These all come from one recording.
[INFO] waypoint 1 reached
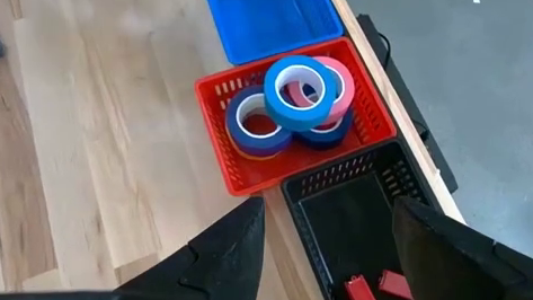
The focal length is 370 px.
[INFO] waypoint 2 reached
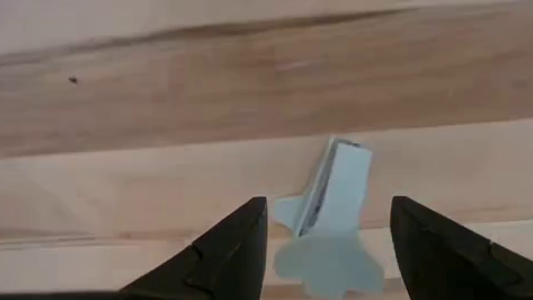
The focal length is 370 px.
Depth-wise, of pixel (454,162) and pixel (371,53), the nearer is pixel (371,53).
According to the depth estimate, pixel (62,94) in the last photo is 0.15m from the camera.
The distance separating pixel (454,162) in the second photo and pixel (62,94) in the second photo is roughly 0.16m.
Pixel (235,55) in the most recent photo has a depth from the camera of 0.13m.
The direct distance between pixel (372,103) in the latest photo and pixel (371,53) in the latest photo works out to 0.02m.
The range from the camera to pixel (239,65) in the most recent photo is 0.14m.
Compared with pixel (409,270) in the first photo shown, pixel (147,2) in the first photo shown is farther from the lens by 0.34m.
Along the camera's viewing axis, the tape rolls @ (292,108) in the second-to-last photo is 0.30m out.
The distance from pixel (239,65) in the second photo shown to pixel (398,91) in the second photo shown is 0.06m.
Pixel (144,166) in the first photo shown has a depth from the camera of 0.37m.
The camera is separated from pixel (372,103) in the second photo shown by 0.14m.
